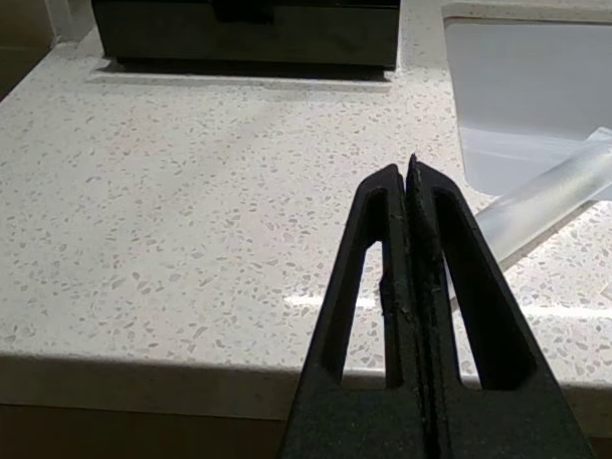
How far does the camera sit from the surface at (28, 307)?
around 12.3 inches
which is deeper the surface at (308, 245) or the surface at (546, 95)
the surface at (546, 95)
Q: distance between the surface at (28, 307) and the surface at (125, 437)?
around 3.2 inches
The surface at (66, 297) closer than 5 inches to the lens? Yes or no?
no
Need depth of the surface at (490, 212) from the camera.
around 13.5 inches
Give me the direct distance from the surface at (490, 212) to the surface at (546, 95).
around 12.8 inches
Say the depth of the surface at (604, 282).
around 12.2 inches
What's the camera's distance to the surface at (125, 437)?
around 13.2 inches
